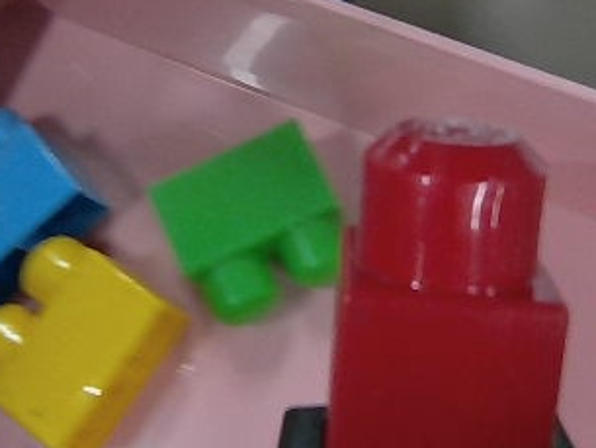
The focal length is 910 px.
Given the spot at pixel (55, 120) and the spot at pixel (489, 241), return the one farther from the camera.
A: the spot at pixel (489, 241)
B: the spot at pixel (55, 120)
Answer:
B: the spot at pixel (55, 120)
Which is at less depth: the spot at pixel (350, 407) or the spot at pixel (36, 335)?
A: the spot at pixel (350, 407)
B: the spot at pixel (36, 335)
Answer:
A: the spot at pixel (350, 407)
Give me the depth of the spot at pixel (221, 368).
A: 8.4 centimetres
B: 17.4 centimetres
C: 74.7 centimetres
D: 36.0 centimetres
Answer:
D: 36.0 centimetres
Give me the range from the camera to the spot at pixel (42, 378).
A: 33.3 centimetres
B: 11.6 centimetres
C: 19.6 centimetres
Answer:
A: 33.3 centimetres
Find the distance between the spot at pixel (178, 149) and the camera.
A: 80.4 centimetres
B: 38.3 centimetres
Answer:
B: 38.3 centimetres
Determine the distance from the spot at pixel (221, 368) to the spot at pixel (350, 407).
A: 11.2 centimetres
B: 5.2 centimetres
C: 24.2 centimetres
D: 51.9 centimetres
Answer:
C: 24.2 centimetres
Between the spot at pixel (42, 378) and the spot at pixel (55, 120), how far is it?
A: 11.9 centimetres
B: 5.9 centimetres
C: 16.8 centimetres
D: 8.4 centimetres
Answer:
A: 11.9 centimetres
